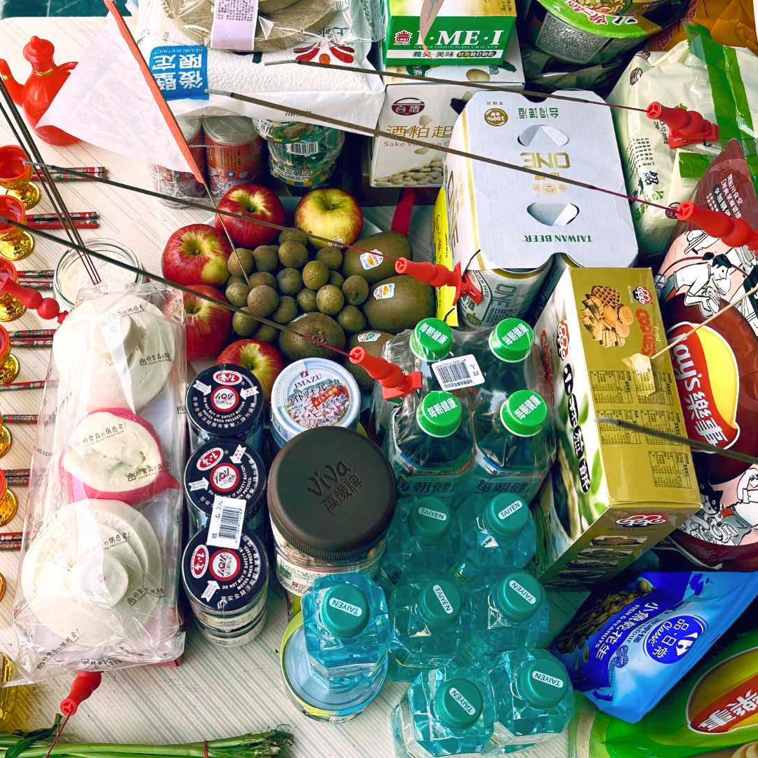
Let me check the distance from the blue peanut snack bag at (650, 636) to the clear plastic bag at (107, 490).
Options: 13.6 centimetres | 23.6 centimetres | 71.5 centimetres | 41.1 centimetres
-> 41.1 centimetres
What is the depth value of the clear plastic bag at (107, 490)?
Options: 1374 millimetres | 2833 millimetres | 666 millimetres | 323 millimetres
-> 666 millimetres
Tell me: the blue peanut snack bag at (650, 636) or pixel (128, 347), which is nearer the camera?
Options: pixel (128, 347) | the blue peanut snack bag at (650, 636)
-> the blue peanut snack bag at (650, 636)
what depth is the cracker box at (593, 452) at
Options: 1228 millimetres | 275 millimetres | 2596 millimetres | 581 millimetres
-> 581 millimetres
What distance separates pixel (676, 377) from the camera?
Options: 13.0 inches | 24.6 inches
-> 24.6 inches
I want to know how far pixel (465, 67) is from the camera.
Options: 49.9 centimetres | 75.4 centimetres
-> 75.4 centimetres
